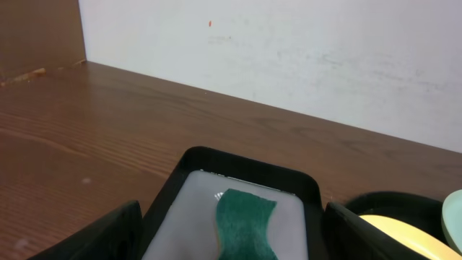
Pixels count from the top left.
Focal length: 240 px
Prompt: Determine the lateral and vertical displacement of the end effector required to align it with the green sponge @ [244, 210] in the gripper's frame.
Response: Right 0.013 meters / down 0.129 meters

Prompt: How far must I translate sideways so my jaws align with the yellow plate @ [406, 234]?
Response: Right 0.223 meters

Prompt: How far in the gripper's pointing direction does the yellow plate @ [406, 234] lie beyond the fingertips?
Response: 0.138 meters

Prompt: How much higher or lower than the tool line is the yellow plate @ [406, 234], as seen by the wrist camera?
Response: Down 0.178 meters

